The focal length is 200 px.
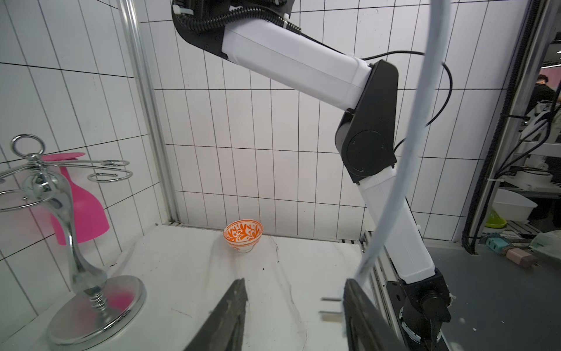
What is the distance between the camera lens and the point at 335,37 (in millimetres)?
499

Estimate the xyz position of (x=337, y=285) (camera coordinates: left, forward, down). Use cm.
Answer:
(-11.3, 47.2, 24.4)

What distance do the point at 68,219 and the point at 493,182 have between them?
36.48 inches

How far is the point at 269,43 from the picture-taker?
0.731 ft

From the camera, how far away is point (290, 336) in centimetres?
37.0

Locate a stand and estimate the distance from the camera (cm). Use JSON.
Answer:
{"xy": [68, 213], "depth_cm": 33.4}

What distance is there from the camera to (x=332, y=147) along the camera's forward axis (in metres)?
0.598

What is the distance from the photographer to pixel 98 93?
1.656ft

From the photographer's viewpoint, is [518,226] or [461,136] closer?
[461,136]

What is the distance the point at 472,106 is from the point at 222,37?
613mm

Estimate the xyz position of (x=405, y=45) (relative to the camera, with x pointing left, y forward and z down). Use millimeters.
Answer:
(-281, 480, -299)

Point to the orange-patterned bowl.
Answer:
(244, 235)

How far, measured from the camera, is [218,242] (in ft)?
1.991

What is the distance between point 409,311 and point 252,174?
523mm

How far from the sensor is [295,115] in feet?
1.924

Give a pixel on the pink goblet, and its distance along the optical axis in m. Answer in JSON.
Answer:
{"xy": [86, 210], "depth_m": 0.394}

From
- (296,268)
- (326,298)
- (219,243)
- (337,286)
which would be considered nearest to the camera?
(326,298)

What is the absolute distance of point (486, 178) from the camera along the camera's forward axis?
0.515 metres

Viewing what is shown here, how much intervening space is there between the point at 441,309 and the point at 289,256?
0.347 meters

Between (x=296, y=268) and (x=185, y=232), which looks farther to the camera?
(x=185, y=232)
